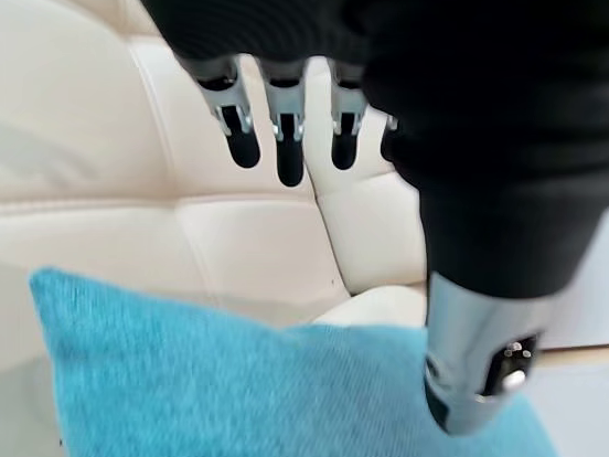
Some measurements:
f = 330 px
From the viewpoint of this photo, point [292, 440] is 12 cm away.
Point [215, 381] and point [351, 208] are 47 cm apart.
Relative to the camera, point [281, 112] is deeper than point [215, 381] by 3 cm.
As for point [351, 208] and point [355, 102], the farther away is point [351, 208].
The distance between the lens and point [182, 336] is 14 cm.
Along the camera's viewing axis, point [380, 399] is 14 cm out.
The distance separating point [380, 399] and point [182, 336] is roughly 9 cm.
